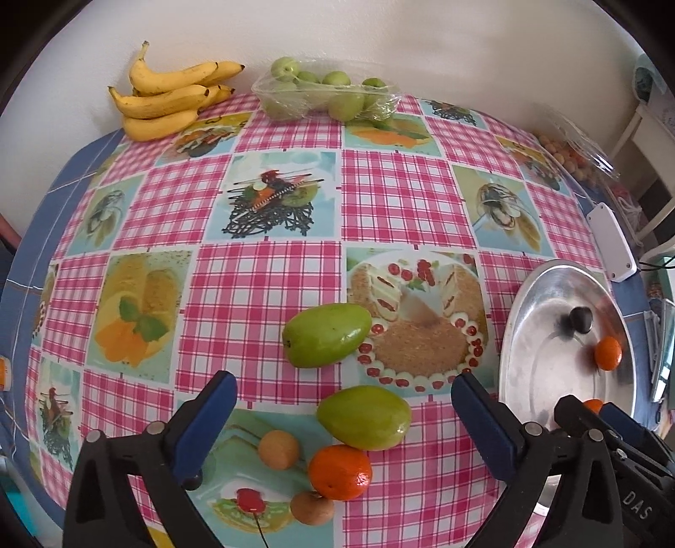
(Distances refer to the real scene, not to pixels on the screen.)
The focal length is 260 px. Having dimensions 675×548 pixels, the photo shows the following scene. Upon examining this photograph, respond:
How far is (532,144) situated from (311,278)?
46.9 cm

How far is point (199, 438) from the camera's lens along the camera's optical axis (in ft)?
0.231

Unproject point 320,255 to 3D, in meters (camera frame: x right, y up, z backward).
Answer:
(-0.016, 0.033, -0.200)

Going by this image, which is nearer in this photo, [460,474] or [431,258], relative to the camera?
[460,474]

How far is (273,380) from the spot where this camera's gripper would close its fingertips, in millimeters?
60

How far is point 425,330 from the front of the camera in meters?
0.182

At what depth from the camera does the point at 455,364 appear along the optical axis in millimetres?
172

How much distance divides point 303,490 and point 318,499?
21mm

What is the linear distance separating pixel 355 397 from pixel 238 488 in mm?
108

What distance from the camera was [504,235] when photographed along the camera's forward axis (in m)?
0.222

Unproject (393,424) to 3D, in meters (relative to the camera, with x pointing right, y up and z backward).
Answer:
(0.029, -0.070, -0.129)

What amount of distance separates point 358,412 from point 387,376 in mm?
45

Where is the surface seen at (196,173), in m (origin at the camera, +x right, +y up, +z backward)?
(-0.163, 0.139, -0.233)

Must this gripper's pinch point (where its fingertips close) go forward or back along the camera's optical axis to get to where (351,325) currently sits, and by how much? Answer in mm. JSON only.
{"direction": "forward", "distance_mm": 20}

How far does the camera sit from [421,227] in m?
0.217

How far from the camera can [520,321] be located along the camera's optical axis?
7.10 inches

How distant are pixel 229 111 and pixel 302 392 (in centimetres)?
40.3

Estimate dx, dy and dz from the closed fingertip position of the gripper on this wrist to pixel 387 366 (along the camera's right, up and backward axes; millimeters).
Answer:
(32, -13, -41)

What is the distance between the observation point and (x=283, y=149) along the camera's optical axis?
0.809 ft

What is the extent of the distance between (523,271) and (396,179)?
15.6 cm

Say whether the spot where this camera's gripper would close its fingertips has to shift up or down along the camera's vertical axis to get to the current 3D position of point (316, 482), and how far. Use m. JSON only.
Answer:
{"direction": "down", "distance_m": 0.070}

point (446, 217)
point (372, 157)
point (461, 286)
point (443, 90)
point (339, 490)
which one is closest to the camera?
point (339, 490)

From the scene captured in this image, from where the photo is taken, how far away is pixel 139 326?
169 mm

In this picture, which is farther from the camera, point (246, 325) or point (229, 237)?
point (229, 237)

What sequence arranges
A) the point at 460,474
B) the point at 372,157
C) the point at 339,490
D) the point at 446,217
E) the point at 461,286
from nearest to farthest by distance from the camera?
1. the point at 339,490
2. the point at 460,474
3. the point at 461,286
4. the point at 446,217
5. the point at 372,157

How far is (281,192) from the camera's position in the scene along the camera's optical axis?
0.739 ft

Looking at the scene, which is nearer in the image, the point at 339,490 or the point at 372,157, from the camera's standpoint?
the point at 339,490
